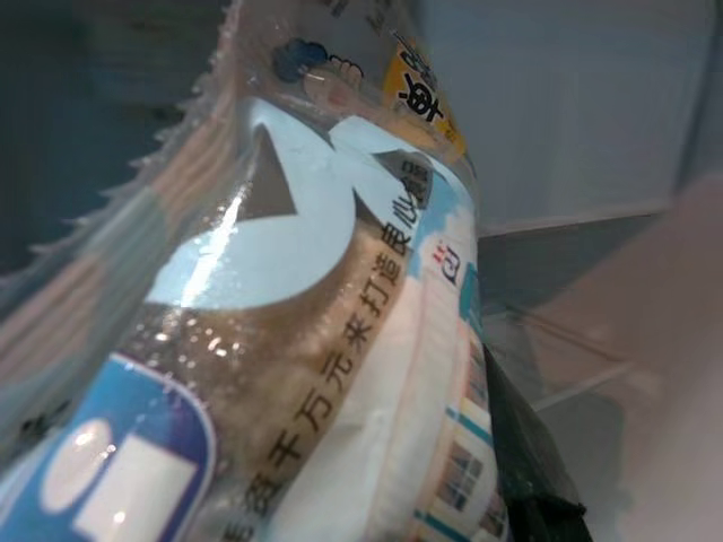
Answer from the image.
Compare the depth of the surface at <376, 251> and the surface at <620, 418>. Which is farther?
the surface at <620, 418>
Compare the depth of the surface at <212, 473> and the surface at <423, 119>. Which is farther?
the surface at <423, 119>
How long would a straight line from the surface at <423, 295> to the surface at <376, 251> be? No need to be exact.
My estimate is 9 millimeters.
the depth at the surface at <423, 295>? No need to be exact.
Somewhere near 62 millimeters.
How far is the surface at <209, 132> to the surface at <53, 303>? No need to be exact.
approx 31 millimeters
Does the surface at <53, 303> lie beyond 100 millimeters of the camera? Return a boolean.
False
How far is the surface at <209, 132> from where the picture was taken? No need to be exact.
Somewhere near 64 millimeters.
